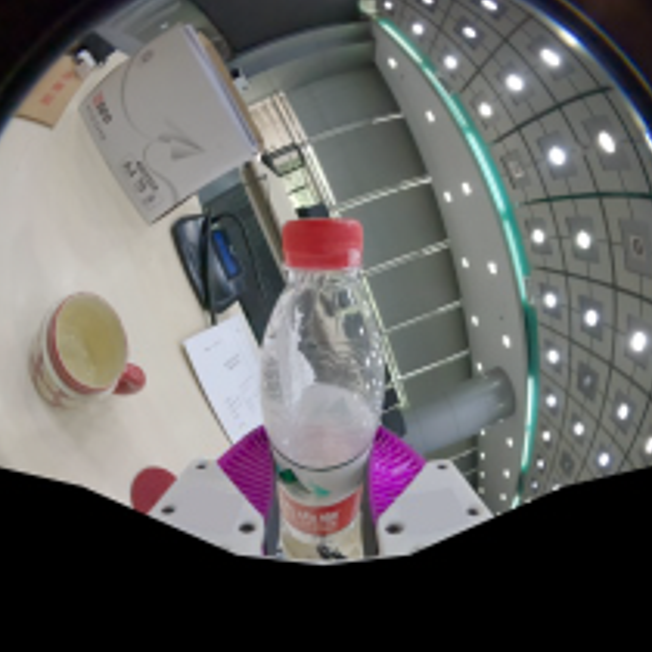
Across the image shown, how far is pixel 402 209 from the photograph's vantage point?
463.7 cm

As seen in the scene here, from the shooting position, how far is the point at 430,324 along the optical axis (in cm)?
563.8

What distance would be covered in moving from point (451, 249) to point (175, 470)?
5592 mm

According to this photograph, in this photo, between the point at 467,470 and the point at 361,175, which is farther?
the point at 467,470

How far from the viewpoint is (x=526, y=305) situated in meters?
2.888

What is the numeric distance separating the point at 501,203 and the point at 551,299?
4.225 feet

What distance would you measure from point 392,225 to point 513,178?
9.469 ft

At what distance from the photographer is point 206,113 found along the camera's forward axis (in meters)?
0.253

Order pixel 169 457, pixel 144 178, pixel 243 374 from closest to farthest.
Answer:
pixel 169 457 → pixel 144 178 → pixel 243 374

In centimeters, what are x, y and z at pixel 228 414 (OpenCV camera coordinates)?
(-16.5, 15.1, 42.3)

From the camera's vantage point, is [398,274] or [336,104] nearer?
[336,104]

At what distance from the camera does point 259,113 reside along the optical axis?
146.99 inches

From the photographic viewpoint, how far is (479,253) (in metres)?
3.747

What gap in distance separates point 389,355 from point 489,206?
12.821 feet

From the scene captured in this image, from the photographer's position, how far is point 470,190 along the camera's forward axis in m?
3.144

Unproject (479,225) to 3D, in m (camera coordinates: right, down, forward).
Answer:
(2.284, -1.478, 3.347)

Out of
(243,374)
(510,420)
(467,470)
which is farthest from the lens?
(467,470)

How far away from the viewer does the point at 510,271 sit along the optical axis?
2999 mm

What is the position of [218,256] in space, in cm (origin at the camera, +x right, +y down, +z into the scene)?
(-22.0, -14.3, 51.5)

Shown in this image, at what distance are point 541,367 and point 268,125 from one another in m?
5.942

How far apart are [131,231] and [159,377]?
0.230 m

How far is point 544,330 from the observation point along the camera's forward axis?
8.238 ft

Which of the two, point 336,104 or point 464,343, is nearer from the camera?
point 336,104
